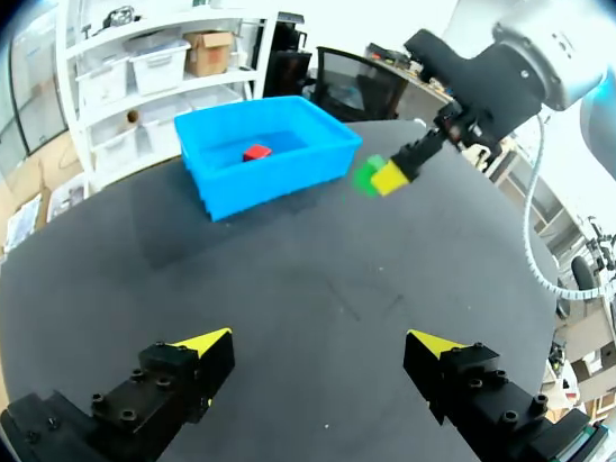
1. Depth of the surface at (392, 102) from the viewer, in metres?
0.919 metres
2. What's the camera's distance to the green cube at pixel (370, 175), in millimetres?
212 millimetres
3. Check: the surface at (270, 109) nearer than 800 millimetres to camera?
yes
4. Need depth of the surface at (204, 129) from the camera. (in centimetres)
31.8 centimetres
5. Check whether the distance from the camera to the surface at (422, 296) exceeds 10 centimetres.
yes
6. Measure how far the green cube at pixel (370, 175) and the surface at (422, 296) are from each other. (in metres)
0.163 metres
